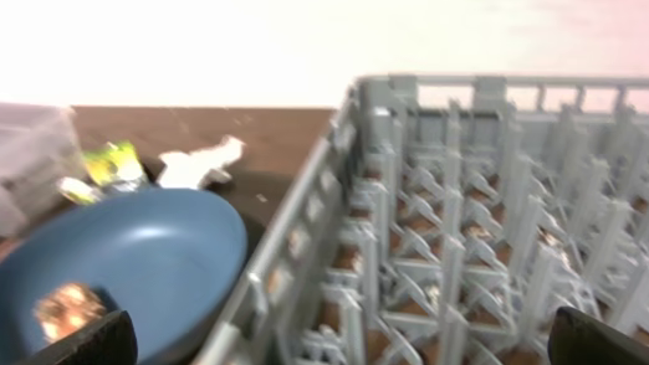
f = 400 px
depth of pixel 106,29
Give it in cm.
Depth: 66.3cm.

How far is pixel 351,190 located from pixel 106,29 (cm)?
They're about 51.3cm apart.

depth from camera for pixel 122,356
Give it in cm.
The camera is 8.7cm from pixel 122,356.

More than 16cm between the camera and pixel 642,207? Write 1 for yes and 0 for no.
1

Find the distance between pixel 351,190 and the camera. Give it in cm.
Maybe 41.7cm.

depth check: pixel 341,13 vs pixel 643,155, which is farther
Pixel 341,13 is further away.

